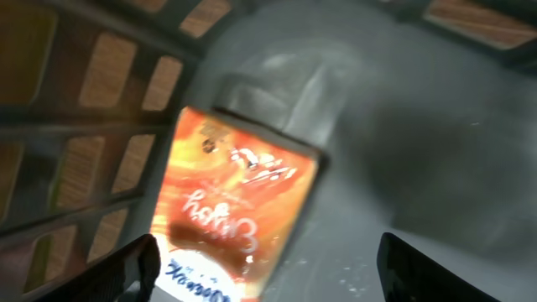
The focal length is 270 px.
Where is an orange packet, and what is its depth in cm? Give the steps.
Pixel: (237, 181)
Edges: (159, 194), (285, 243)
Size in pixels = √((285 − 159)² + (243 − 194)²) = 135 px
Actual size ≈ 5.2 cm
Depth = focal length × actual size ÷ size in pixels = 270 × 5.2 ÷ 135 = 10.4 cm
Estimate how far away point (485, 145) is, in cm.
9.8
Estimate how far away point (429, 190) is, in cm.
10.6
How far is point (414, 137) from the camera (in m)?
0.104
